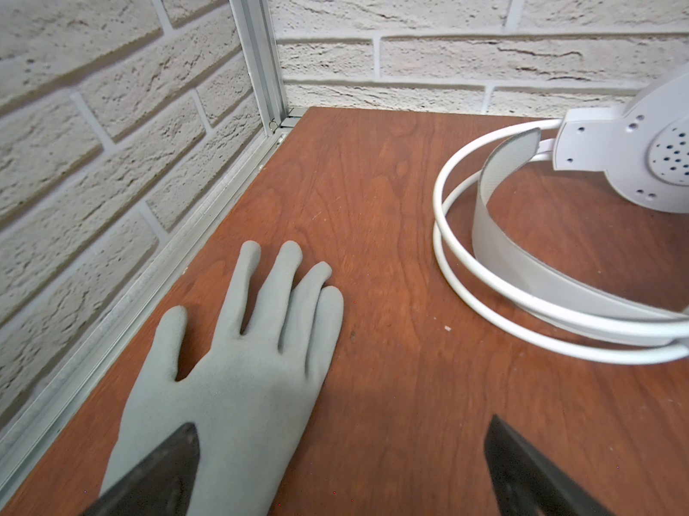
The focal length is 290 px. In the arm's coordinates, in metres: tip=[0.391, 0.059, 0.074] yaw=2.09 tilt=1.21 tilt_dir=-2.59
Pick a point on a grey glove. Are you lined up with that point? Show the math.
Grey glove: pixel (249, 391)
Spot straight below the gripper: (353, 471)
Error right in the picture ≈ -0.052 m
Error up in the picture ≈ 0.031 m
Picture right, in the arm's axes = (cos(yaw), sin(yaw)) = (cos(2.09), sin(2.09)) = (-0.496, 0.868)
Picture up, in the arm's axes = (-sin(yaw), cos(yaw)) = (-0.868, -0.496)
Move = error right · picture right + error up · picture up = -0.052 · (-0.496, 0.868) + 0.031 · (-0.868, -0.496) = (-0.001, -0.061) m
Goal = tip + move = (0.391, 0.059) + (-0.001, -0.061) = (0.390, -0.002) m
Length of the move = √((-0.001)² + (-0.061)²) = 0.061 m
Lined up (within 0.02 m)? 0.061 ≥ 0.02, so no
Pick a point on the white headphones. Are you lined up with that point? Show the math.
White headphones: pixel (676, 147)
Spot straight below the gripper: (353, 471)
Error right in the picture ≈ 0.223 m
Error up in the picture ≈ 0.155 m
Picture right, in the arm's axes = (cos(yaw), sin(yaw)) = (cos(2.09), sin(2.09)) = (-0.496, 0.868)
Picture up, in the arm's axes = (-sin(yaw), cos(yaw)) = (-0.868, -0.496)
Move = error right · picture right + error up · picture up = 0.223 · (-0.496, 0.868) + 0.155 · (-0.868, -0.496) = (-0.245, 0.117) m
Goal = tip + move = (0.391, 0.059) + (-0.245, 0.117) = (0.146, 0.176) m
Length of the move = √((-0.245)² + 0.117²) = 0.272 m
Lined up (within 0.02 m)? 0.272 ≥ 0.02, so no
